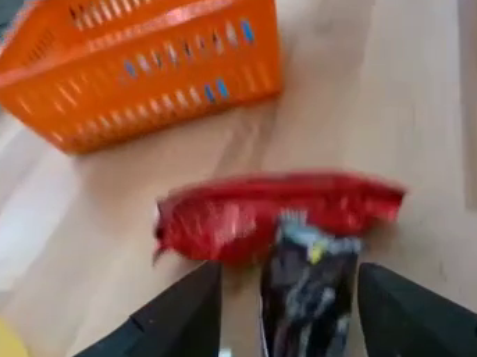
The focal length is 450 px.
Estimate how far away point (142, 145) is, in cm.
23.6
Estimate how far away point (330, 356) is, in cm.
11.7
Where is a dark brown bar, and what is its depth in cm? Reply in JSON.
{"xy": [303, 317], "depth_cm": 12.1}
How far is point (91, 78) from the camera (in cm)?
20.6
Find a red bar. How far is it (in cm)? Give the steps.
Location: (274, 213)
Endpoints: (155, 229), (401, 205)
Size in pixels = √((401 - 155)² + (229 - 205)²) = 247 px
True size ≈ 8.3 cm
Depth = focal length × true size / size in pixels = 450 × 8.3 / 247 = 15.1 cm
